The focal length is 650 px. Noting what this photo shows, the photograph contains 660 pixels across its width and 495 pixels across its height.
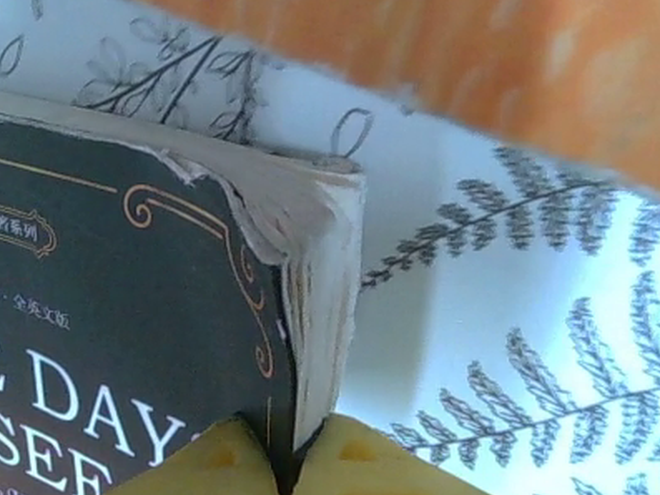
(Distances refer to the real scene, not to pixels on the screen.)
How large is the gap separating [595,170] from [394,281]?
0.030 meters

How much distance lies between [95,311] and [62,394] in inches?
0.87

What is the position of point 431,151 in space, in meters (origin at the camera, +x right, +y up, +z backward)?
(0.013, 0.012, -0.083)

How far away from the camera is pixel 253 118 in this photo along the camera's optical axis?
90 millimetres

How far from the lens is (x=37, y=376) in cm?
11.5

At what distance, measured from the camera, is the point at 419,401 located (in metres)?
0.100

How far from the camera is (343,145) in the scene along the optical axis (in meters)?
0.087

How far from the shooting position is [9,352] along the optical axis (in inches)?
4.56

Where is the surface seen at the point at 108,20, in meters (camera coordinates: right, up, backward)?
(-0.033, 0.033, -0.092)

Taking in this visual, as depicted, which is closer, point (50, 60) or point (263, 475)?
point (263, 475)

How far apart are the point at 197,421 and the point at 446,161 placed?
0.055 m

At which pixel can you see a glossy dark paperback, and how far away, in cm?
[35, 361], 11.4 cm

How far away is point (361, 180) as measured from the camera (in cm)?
8.7

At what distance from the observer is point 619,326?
0.276 ft

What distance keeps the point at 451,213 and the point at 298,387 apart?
0.031 m

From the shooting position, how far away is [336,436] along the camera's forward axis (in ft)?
0.286
